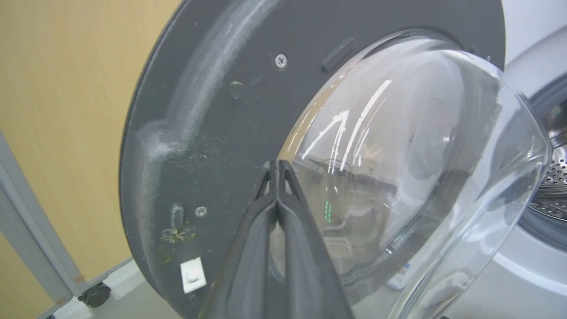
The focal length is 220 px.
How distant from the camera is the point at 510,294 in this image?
0.398 meters

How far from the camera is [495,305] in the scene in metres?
0.422

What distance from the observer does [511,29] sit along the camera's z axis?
0.936 feet
